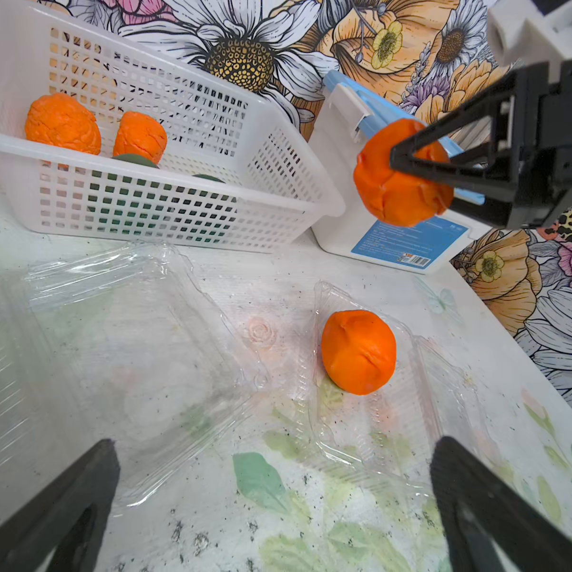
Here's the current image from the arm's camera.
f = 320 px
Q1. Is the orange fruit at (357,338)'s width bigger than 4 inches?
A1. No.

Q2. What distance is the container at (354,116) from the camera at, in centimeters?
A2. 41.5 centimeters.

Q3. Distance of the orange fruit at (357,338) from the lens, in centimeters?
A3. 30.6 centimeters.

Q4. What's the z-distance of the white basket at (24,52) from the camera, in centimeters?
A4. 33.1 centimeters.

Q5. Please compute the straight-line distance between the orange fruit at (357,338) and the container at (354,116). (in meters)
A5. 0.273 meters.

